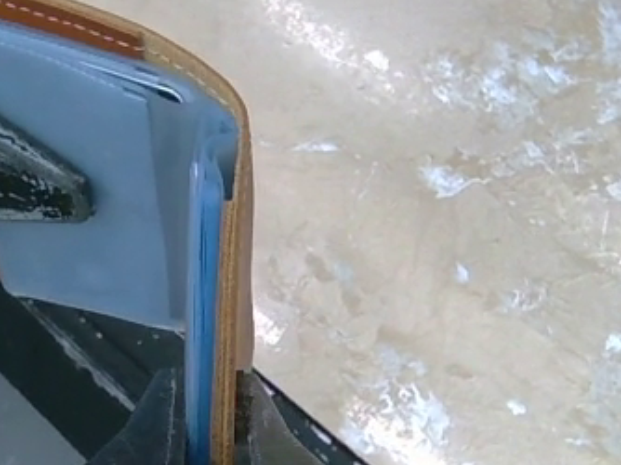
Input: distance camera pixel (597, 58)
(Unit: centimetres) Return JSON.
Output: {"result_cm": 36.7}
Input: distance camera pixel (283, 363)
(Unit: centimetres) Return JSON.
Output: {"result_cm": 39.9}
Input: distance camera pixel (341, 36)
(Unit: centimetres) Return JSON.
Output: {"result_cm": 40.4}
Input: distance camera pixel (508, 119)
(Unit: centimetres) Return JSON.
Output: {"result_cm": 37.6}
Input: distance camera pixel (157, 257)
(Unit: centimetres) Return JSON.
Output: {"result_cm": 18.1}
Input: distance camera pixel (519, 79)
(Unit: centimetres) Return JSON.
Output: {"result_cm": 37.6}
